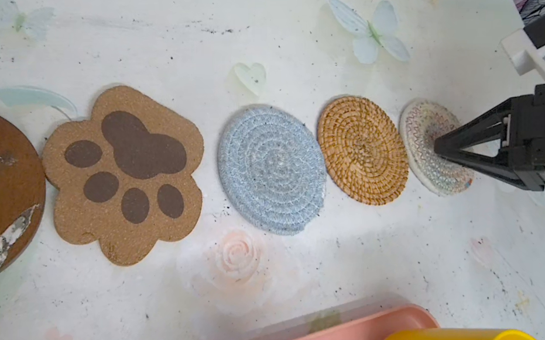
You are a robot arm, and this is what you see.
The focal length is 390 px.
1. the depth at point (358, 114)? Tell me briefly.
The z-distance from the camera to point (358, 114) is 16.5 in.
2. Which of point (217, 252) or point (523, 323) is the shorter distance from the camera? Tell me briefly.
Looking at point (217, 252) and point (523, 323), the camera sits closer to point (217, 252).
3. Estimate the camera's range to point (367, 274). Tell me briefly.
The depth of point (367, 274) is 14.3 in.
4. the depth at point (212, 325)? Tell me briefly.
From the viewpoint of this photo, point (212, 325) is 11.0 in away.
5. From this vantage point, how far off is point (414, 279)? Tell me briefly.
From the lens, point (414, 279) is about 15.3 in away.
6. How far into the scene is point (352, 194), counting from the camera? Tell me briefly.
Looking through the camera, point (352, 194) is about 15.0 in away.
